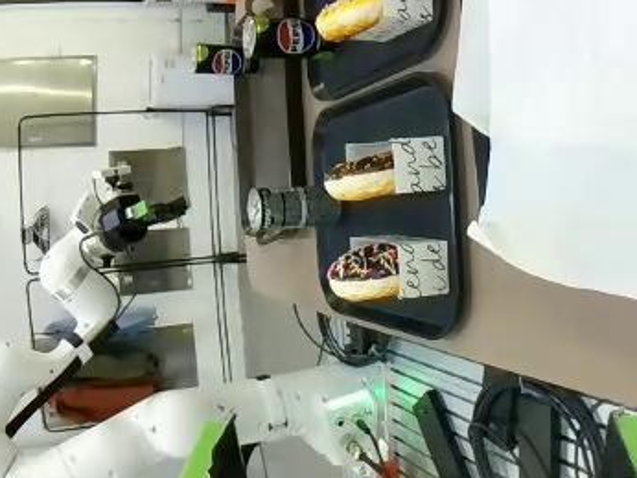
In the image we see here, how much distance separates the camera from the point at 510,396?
0.76 meters

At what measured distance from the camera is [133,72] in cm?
409.7

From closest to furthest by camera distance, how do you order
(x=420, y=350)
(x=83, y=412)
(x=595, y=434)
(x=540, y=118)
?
(x=540, y=118), (x=595, y=434), (x=420, y=350), (x=83, y=412)

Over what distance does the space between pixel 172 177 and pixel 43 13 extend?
1379mm

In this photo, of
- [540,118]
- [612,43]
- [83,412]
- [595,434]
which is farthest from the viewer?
[83,412]

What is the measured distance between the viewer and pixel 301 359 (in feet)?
11.51

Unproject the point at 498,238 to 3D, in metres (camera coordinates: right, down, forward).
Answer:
(0.136, -0.001, 0.495)

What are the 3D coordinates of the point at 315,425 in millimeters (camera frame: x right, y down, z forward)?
(-9, 313, 1093)

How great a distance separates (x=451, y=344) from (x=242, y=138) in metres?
0.72

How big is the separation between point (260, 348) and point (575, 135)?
3.82 metres

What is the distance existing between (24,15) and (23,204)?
1.20 m

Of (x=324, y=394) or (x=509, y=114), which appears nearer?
(x=509, y=114)

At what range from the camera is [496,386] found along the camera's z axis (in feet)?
2.56

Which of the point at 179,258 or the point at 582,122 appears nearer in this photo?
the point at 582,122

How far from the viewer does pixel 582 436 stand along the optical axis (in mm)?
657

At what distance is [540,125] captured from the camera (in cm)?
44.5

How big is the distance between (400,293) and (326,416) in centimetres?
51.5

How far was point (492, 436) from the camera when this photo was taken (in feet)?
2.61

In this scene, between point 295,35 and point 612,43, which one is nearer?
point 612,43

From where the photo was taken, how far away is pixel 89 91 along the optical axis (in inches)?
158.22

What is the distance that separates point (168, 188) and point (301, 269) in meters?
3.41

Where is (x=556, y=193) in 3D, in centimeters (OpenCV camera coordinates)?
(16.9, -3.3, 45.3)

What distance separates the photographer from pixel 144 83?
4.13 meters
